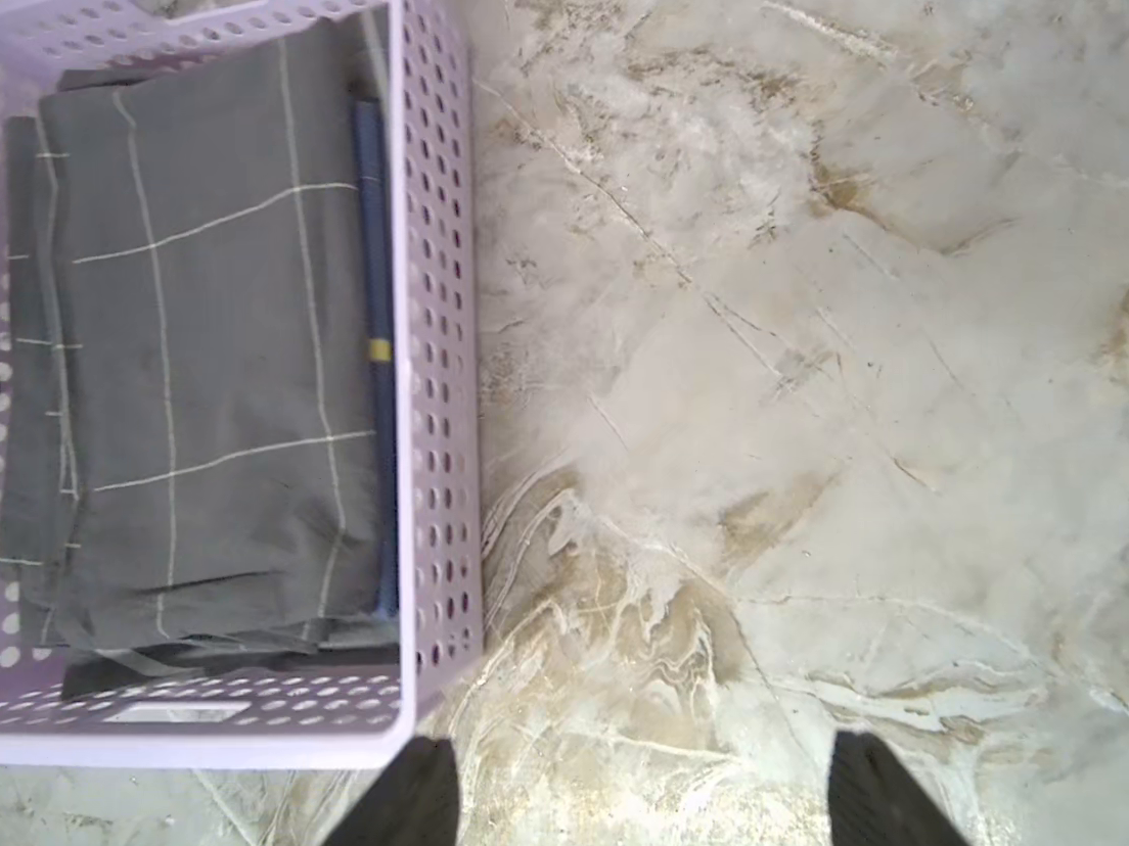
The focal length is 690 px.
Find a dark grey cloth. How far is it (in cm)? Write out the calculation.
Location: (193, 481)
Endpoints: (188, 71), (188, 643)
Apparent size = 643 − 71 = 572 px
Physical size ≈ 24.0 cm
Depth = focal length × physical size / apparent size = 690 × 24.0 / 572 = 29.0 cm
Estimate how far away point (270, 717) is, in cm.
28.0
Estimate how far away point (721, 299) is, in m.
0.32
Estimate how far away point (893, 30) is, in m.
0.31
